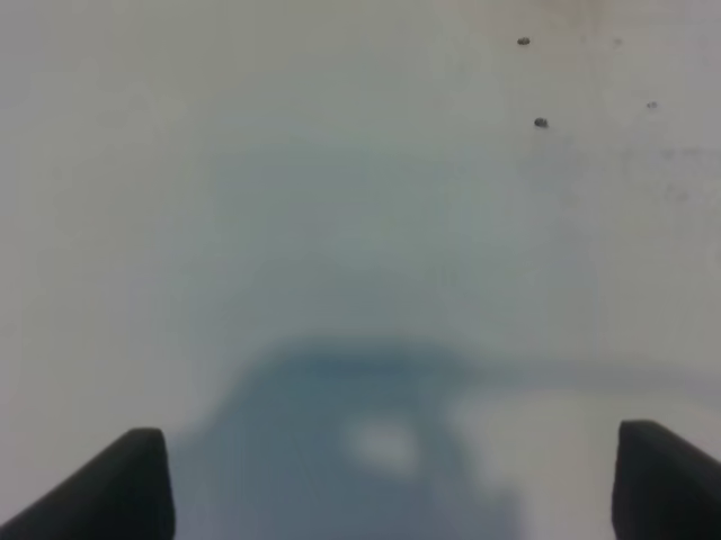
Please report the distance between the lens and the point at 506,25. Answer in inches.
17.4

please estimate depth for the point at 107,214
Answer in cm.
37.6

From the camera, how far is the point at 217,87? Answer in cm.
41.6

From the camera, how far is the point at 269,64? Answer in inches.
16.7

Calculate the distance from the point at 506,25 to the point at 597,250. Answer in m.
0.165

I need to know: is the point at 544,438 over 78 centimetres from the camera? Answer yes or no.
No

